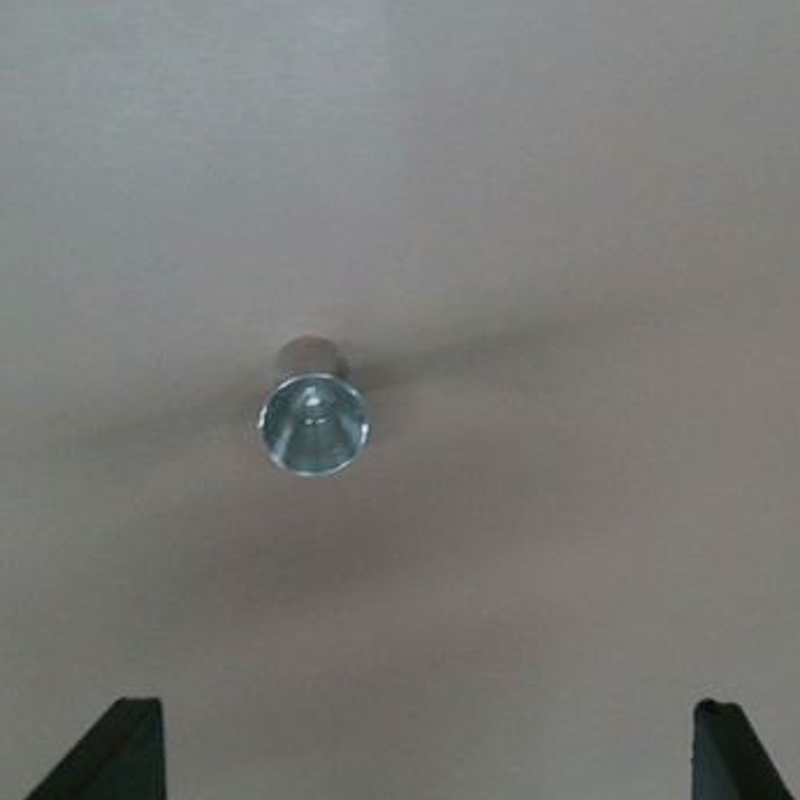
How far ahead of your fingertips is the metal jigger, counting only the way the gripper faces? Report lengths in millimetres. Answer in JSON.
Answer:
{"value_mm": 247}
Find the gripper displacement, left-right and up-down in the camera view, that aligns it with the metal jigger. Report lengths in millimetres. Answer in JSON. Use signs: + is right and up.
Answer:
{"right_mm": -70, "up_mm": 24}
